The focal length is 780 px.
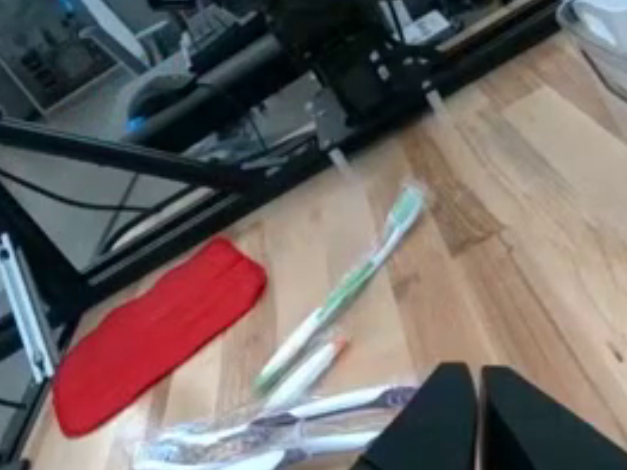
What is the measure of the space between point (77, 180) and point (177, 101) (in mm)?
336

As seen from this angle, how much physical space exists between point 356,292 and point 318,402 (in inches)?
4.85

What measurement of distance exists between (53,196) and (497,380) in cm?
83.4

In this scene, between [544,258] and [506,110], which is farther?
[506,110]

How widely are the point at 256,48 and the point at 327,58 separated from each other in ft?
1.55

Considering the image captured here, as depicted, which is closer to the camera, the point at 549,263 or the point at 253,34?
the point at 549,263

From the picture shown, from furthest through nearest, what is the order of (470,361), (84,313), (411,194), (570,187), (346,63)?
1. (84,313)
2. (346,63)
3. (411,194)
4. (570,187)
5. (470,361)

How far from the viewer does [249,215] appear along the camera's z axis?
32.07 inches

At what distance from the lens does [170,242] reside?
0.85 meters

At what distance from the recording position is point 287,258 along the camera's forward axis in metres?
0.66

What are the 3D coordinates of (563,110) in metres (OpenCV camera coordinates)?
(0.195, -0.096, 0.587)

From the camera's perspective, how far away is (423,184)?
621 millimetres

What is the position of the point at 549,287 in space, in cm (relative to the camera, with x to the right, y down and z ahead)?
(12.8, 2.8, 40.7)

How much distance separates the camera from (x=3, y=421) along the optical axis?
2.706 feet

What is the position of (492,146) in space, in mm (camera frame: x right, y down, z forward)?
(143, -70, 608)

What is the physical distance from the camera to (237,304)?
635mm

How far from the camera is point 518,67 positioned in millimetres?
722

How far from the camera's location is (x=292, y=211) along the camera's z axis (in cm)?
74.3

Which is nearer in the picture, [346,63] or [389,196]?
[389,196]

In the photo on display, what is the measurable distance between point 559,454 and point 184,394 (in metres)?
0.50

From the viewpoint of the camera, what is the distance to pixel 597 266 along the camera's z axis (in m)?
0.40

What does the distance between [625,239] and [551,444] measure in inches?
14.08

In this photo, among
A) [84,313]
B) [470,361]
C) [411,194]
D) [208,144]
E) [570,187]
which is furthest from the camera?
[208,144]
